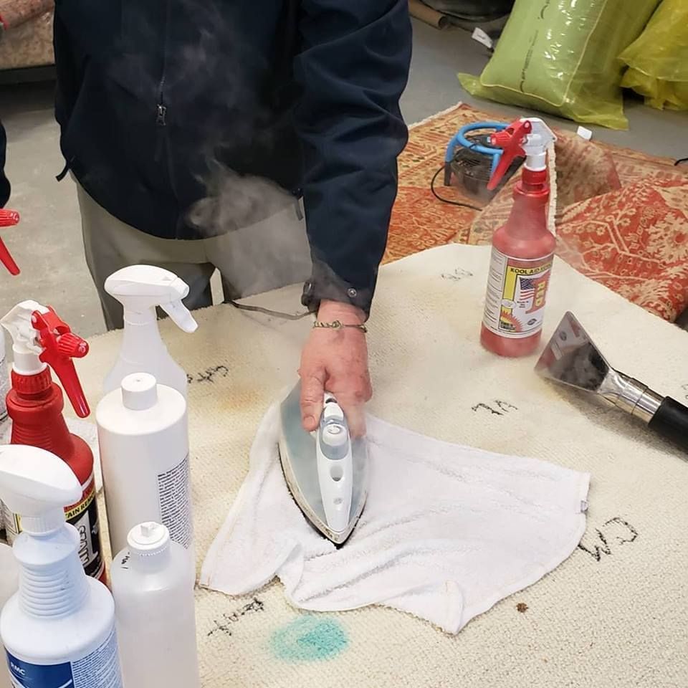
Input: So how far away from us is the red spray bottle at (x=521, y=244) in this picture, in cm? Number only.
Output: 171.5
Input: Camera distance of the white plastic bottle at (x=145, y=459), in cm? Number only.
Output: 122.8
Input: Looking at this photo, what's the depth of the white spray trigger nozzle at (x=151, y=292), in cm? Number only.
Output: 135.4
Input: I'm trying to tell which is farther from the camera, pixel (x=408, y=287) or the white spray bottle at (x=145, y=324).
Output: pixel (x=408, y=287)
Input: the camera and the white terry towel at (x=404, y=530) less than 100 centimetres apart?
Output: No
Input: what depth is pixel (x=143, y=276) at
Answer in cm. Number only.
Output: 135.2
